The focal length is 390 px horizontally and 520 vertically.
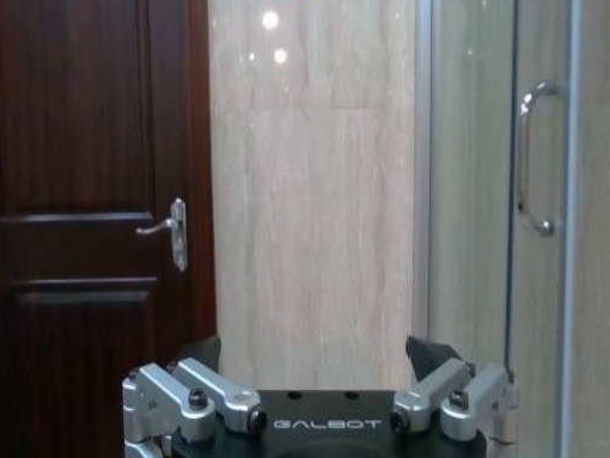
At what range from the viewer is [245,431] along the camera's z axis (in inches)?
4.90

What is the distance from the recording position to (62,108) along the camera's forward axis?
1.025m

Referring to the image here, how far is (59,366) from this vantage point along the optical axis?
1080mm

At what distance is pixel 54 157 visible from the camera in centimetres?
103.4

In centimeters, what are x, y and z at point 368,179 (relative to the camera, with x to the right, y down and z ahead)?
(15.7, -9.3, 95.9)

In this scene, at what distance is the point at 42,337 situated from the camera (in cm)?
107.2

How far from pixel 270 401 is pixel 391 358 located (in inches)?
35.55

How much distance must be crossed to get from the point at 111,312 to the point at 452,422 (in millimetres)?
1114

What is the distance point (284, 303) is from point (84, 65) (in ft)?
2.343

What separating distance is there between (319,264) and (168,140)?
478mm

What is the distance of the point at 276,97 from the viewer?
939mm

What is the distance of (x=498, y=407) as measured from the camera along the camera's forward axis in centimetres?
15.4

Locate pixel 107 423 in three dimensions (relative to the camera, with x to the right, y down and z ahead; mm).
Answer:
(-563, 415, 1096)

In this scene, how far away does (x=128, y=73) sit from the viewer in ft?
3.342

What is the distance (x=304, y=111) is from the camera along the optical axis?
0.943 m

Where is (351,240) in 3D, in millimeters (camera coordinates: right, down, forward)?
(114, 20, 969)

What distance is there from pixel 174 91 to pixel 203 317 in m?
0.455

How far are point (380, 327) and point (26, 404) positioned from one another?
1.006 meters
